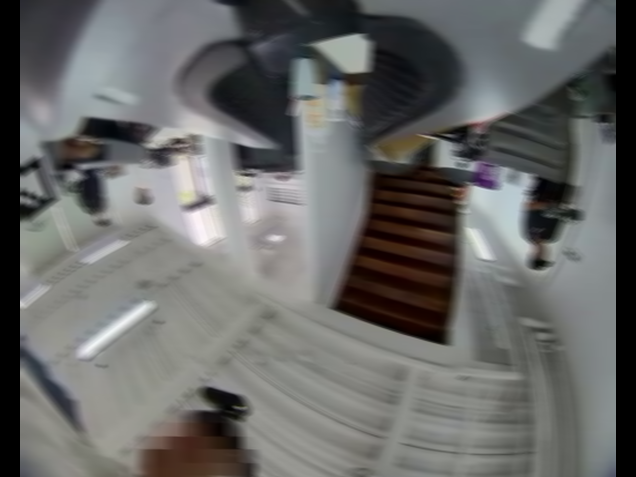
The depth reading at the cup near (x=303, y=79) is 38 cm.
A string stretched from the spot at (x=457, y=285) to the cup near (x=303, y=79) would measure 206 cm.
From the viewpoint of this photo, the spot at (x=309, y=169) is 113 cm away.
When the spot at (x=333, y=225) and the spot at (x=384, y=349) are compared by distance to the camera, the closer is the spot at (x=384, y=349).
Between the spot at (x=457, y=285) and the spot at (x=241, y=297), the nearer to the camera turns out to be the spot at (x=457, y=285).
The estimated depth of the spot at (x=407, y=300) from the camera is 169 cm.
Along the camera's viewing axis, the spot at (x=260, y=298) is 188 cm out.
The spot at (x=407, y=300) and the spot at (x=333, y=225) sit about 112 cm from each other.
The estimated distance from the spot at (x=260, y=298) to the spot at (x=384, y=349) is 136 cm.
